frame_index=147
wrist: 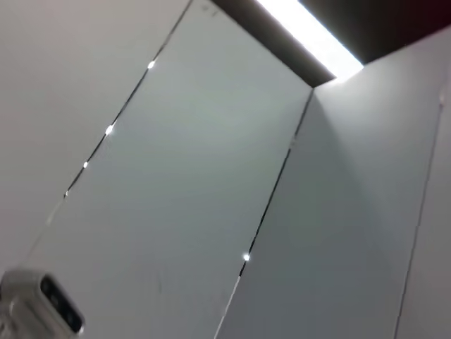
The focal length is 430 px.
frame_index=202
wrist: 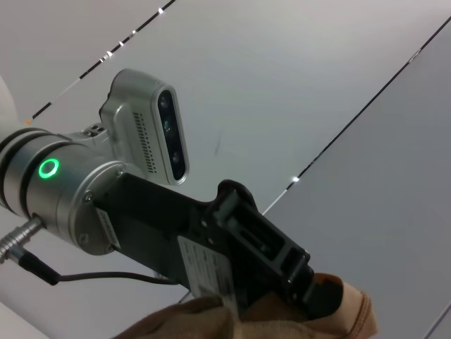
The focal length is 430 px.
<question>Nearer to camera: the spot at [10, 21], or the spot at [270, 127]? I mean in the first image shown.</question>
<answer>The spot at [10, 21]</answer>
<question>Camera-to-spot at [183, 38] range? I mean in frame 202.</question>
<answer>702 mm</answer>
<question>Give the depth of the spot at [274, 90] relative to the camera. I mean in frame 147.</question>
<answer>1039 mm</answer>
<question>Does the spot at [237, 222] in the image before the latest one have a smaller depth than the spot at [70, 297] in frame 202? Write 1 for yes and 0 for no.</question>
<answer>0</answer>
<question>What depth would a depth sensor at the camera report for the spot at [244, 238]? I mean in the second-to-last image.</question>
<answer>919 mm</answer>
